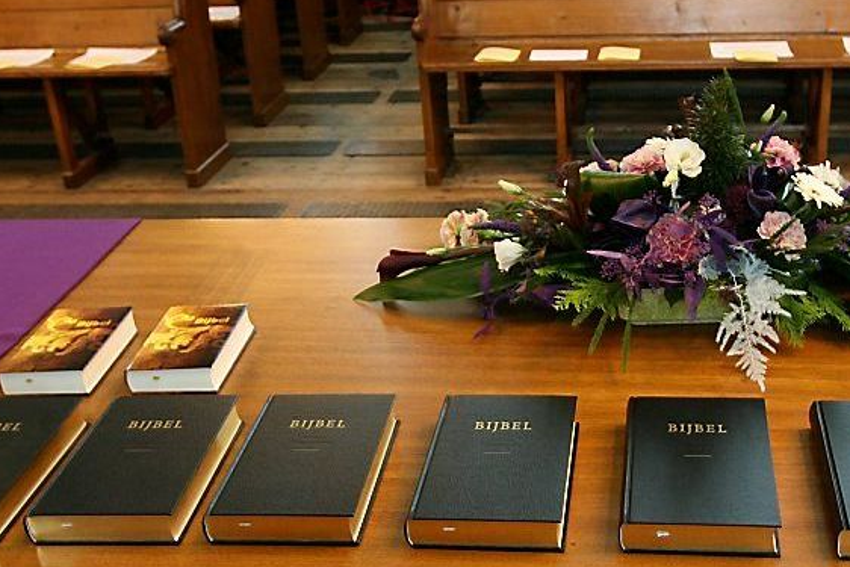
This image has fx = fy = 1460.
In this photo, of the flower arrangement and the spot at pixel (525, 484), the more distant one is the flower arrangement.
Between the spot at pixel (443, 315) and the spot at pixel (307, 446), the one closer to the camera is the spot at pixel (307, 446).
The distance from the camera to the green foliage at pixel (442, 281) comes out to 1.7 meters.
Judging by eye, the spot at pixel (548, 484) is 1.3 meters from the camera.
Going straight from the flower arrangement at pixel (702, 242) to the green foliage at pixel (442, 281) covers 0.3 meters.
